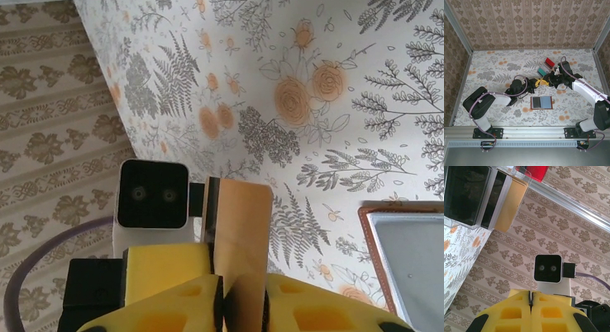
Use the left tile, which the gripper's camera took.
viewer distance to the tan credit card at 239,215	8.4 centimeters.
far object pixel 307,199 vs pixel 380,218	Pixel 307,199.
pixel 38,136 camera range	68.0 centimeters.
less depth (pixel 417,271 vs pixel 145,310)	Pixel 145,310.
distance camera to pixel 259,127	31.5 centimeters.
